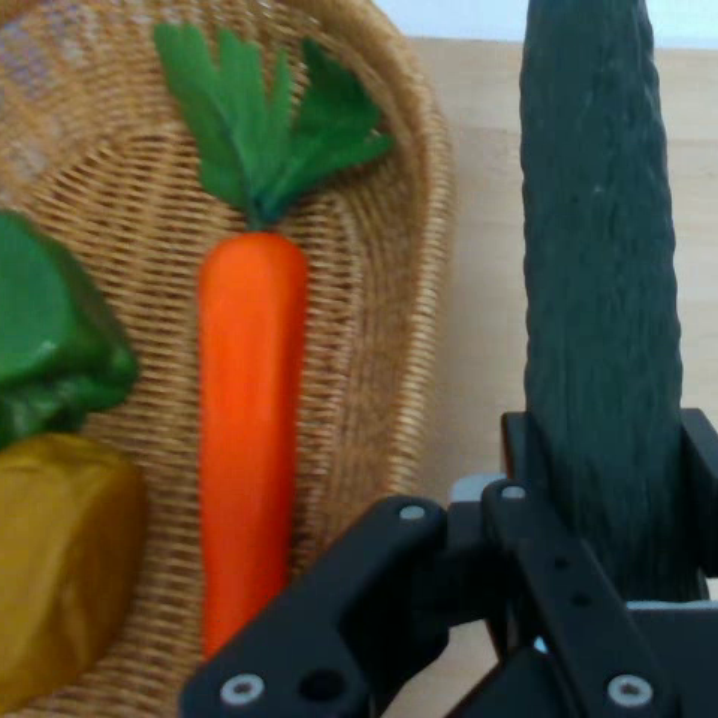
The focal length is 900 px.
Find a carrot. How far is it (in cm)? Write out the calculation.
Position in the image: (255, 272)
Opposite edges: (201, 445), (295, 445)
Size in pixels = 295 - 201 = 94 px
Physical size ≈ 3.2 cm
Distance = focal length × physical size / size in pixels = 900 × 3.2 / 94 = 30.6 cm
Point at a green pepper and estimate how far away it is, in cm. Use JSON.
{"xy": [59, 362], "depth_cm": 30.3}
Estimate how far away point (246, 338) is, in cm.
31.9
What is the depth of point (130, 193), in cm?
38.7
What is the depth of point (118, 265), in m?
0.38
